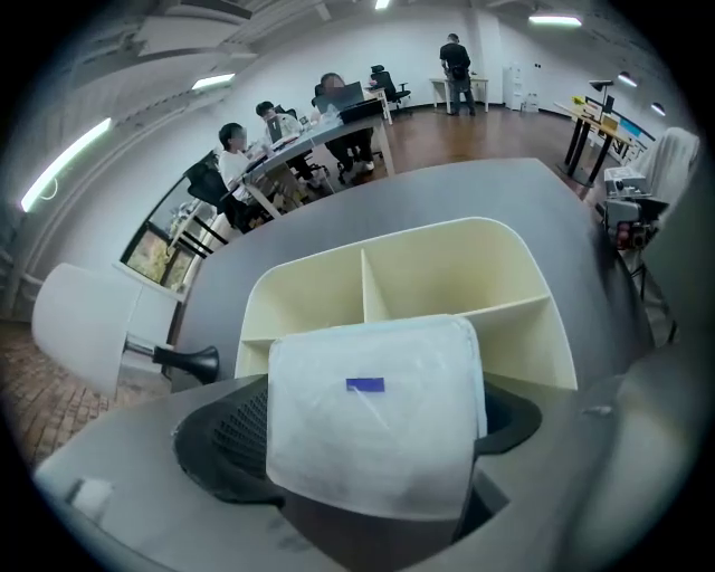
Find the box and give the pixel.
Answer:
[447, 239]

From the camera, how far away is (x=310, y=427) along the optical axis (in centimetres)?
5.5

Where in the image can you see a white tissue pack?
(374, 431)

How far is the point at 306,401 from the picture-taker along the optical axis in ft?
0.246

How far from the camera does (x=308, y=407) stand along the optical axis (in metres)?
0.072
